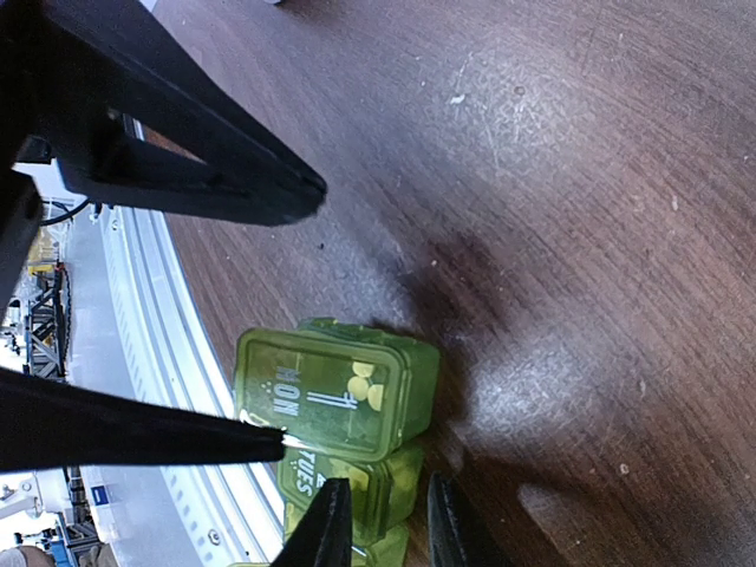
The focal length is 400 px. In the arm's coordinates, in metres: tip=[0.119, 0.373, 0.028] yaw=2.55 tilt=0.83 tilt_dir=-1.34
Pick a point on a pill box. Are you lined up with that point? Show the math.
Pill box: pixel (350, 389)
Going straight down, the gripper lands at: (390, 495)
Offset right in the picture ≈ -0.001 m
Offset up in the picture ≈ 0.031 m
Picture right, in the arm's axes = (cos(yaw), sin(yaw)) = (cos(2.55), sin(2.55)) = (-0.830, 0.558)
Picture up, in the arm's axes = (-sin(yaw), cos(yaw)) = (-0.558, -0.830)
Move = offset right × picture right + offset up × picture up = -0.001 × (-0.830, 0.558) + 0.031 × (-0.558, -0.830) = (-0.016, -0.026) m
Goal = tip + move = (0.119, 0.373) + (-0.016, -0.026) = (0.103, 0.347) m
Length of the move = √((-0.016)² + (-0.026)²) = 0.031 m
Lined up (within 0.02 m)? 0.031 ≥ 0.02, so no
